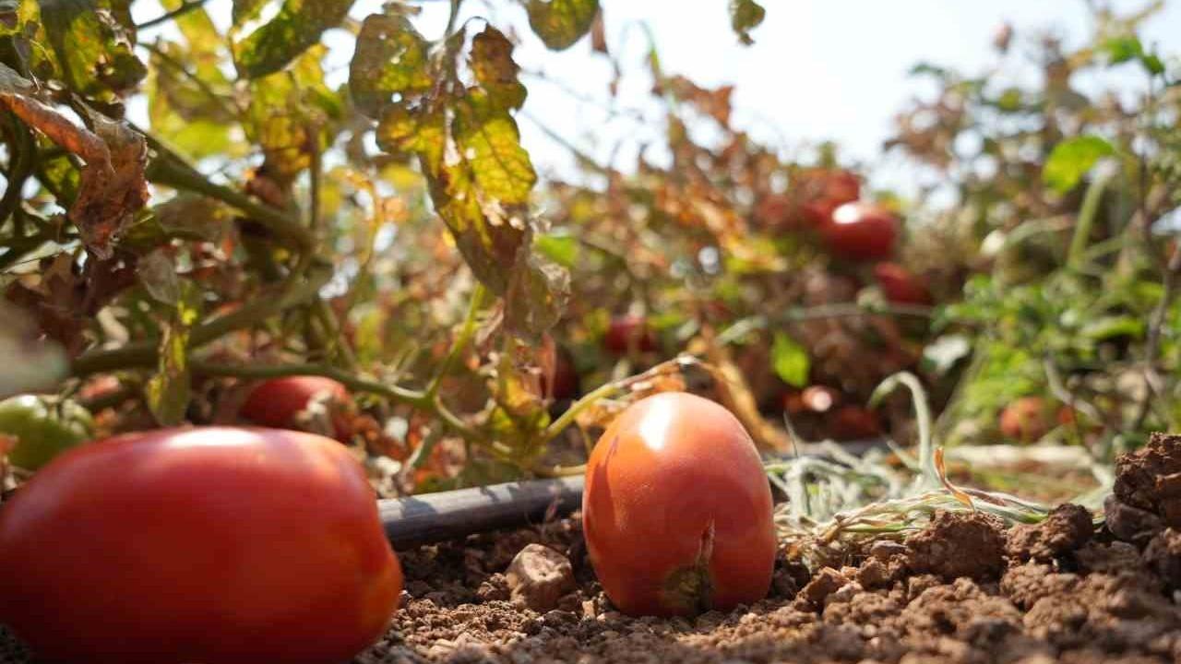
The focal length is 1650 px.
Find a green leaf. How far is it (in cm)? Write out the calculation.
Position in the image: (173, 361)
Edges: (162, 425), (189, 284)
Apparent size = √((189 - 162)² + (425 - 284)²) = 144 px
Physical size ≈ 4.9 cm
Depth = focal length × physical size / apparent size = 1650 × 4.9 / 144 = 56.1 cm
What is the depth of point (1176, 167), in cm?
67.3
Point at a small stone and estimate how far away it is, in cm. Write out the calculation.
Position in the image: (539, 578)
Edges: (509, 589), (569, 563)
Apparent size = √((569 - 509)² + (589 - 563)²) = 65 px
Physical size ≈ 2.1 cm
Depth = focal length × physical size / apparent size = 1650 × 2.1 / 65 = 53.3 cm
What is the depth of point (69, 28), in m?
0.527
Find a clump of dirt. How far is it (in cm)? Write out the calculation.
Position in the image: (960, 546)
Edges: (911, 551), (1004, 541)
Apparent size = √((1004 - 911)² + (551 - 541)²) = 94 px
Physical size ≈ 2.7 cm
Depth = focal length × physical size / apparent size = 1650 × 2.7 / 94 = 47.4 cm
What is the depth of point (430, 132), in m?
0.541
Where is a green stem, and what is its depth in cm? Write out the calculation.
Position in the image: (202, 331)
Edges: (72, 373), (329, 277)
Apparent size = √((329 - 72)² + (373 - 277)²) = 274 px
Physical size ≈ 10.1 cm
Depth = focal length × physical size / apparent size = 1650 × 10.1 / 274 = 60.8 cm
